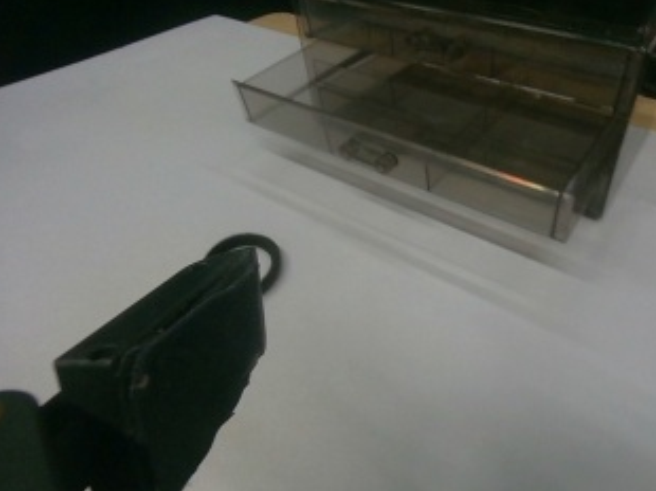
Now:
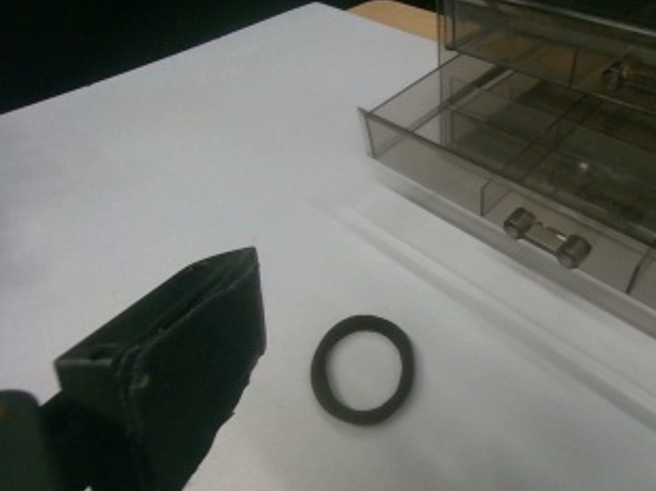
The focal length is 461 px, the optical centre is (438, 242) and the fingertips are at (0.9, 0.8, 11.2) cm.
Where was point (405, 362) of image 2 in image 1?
[275, 260]
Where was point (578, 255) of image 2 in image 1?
[388, 164]
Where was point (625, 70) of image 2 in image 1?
[424, 40]
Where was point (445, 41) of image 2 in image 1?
[304, 30]
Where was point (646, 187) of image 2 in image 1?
[455, 127]
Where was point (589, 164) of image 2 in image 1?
[417, 114]
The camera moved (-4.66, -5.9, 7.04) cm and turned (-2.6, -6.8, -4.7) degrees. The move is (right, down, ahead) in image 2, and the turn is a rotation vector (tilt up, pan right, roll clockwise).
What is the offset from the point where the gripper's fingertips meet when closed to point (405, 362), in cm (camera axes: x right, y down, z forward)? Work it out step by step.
Match in image 1: (275, 260)
Lens distortion: small
Without the rotation = (275, 260) rotated by (2.6, 6.8, 4.7) degrees = (334, 228)
Disparity in y = 228 - 362 = -134 px
Pixels from centre = 228 - 242 = -14 px
Depth = (focal length * move down - pixels from centre * move ahead) / disparity = (461 * (-5.9) - (-14) * 7.04) / (-134) = (-2719.9 - (-98.56)) / (-134) = -2621.34 / (-134) = 19.6 cm
Right of the camera = (x - centre x) * depth / focal length = (405 - 438) * 19.6 / 461 = -1.4 cm
Down from the camera = (y - centre y) * depth / focal length = (362 - 242) * 19.6 / 461 = 5.1 cm
From the fingertips = (right, down, depth) - fingertips = (-1.4, 5.1, 19.6) - (0.9, 0.8, 11.2) = (-2.3, 4.3, 8.4) cm
Between the fingers? no
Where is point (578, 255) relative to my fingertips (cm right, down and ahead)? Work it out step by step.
Match in image 1: (388, 164)
Lens distortion: small
Without the rotation = (388, 164) rotated by (2.6, 6.8, 4.7) degrees = (450, 141)
Disparity in x = 450 - 578 = -128 px
Pixels from centre = 450 - 438 = 12 px
Depth = (focal length * move right - pixels from centre * move ahead) / disparity = (461 * (-4.66) - 12 * 7.04) / (-128) = (-2148.26 - 84.48) / (-128) = -2232.74 / (-128) = 17.4 cm
Right of the camera = (x - centre x) * depth / focal length = (578 - 438) * 17.4 / 461 = 5.3 cm
Down from the camera = (y - centre y) * depth / focal length = (255 - 242) * 17.4 / 461 = 0.5 cm
From the fingertips = (right, down, depth) - fingertips = (5.3, 0.5, 17.4) - (0.9, 0.8, 11.2) = (4.4, -0.3, 6.2) cm
Between the fingers? no
